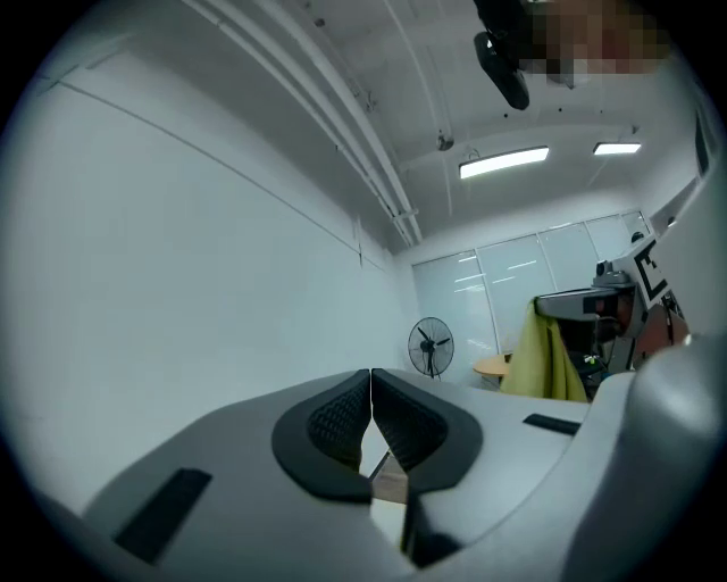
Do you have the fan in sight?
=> yes
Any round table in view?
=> yes
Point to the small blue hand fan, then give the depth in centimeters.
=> I'd need a view that shows the small blue hand fan, and this one doesn't.
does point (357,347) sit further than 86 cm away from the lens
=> yes
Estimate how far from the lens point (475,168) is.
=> 143 cm
